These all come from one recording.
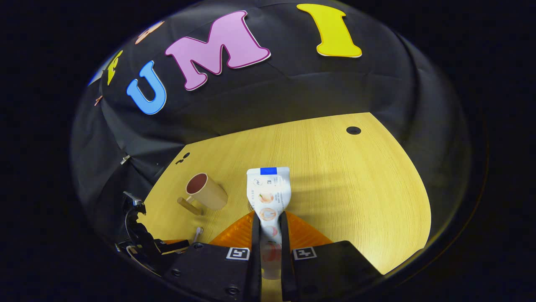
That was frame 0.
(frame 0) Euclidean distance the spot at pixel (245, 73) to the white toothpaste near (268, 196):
17.6 inches
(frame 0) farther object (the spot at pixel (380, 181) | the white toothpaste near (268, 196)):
The spot at pixel (380, 181)
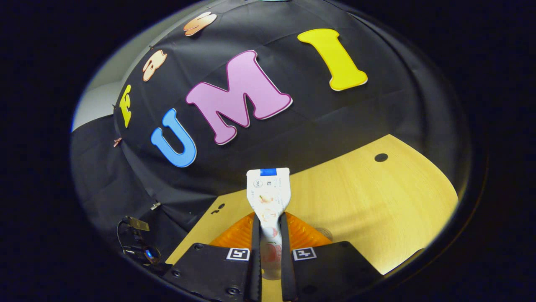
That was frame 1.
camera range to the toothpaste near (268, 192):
4.9 inches
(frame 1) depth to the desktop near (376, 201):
9.1 inches
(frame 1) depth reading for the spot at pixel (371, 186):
11.1 inches
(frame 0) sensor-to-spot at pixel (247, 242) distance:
3.2 inches
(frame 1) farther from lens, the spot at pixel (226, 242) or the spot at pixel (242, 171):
The spot at pixel (242, 171)
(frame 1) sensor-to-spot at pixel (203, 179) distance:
27.9 inches
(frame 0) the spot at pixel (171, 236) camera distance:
10.3 inches
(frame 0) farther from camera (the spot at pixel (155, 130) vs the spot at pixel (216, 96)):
The spot at pixel (155, 130)
